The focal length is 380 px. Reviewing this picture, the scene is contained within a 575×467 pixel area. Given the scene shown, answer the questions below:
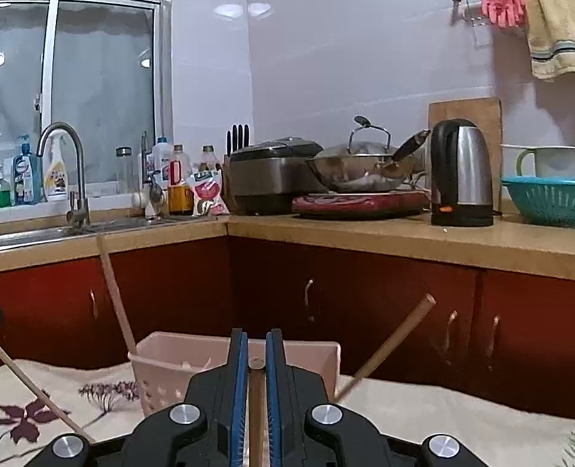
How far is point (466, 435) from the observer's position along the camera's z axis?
1.203 feet

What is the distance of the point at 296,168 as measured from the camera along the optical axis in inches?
46.09

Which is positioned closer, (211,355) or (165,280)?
(211,355)

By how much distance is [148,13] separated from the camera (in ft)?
5.182

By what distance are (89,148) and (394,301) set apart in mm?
1399

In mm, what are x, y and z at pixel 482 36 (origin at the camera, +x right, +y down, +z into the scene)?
(632, -629, 960)

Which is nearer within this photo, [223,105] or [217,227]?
[217,227]

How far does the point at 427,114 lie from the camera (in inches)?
45.85

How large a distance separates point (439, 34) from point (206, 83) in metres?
1.061

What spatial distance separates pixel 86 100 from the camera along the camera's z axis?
142.5cm

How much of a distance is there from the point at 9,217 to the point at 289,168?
102.5cm

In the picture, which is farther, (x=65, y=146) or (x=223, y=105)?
(x=223, y=105)

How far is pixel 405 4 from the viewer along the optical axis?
1.131 meters

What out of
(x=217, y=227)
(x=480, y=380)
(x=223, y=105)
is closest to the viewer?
(x=480, y=380)

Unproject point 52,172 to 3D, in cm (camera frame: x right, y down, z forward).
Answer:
(-90.7, -24.8, 124.0)

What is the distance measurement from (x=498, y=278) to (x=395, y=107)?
2.903 feet

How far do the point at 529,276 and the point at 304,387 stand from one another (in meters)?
0.550

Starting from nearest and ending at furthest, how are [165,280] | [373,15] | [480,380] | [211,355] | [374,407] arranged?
[211,355], [374,407], [480,380], [165,280], [373,15]

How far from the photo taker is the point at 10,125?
3.972 feet

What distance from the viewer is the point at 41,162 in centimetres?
121.0

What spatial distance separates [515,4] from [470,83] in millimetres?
321

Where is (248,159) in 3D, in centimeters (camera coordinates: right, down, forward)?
(-12.3, -23.5, 117.4)

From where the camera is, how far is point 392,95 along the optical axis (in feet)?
4.102
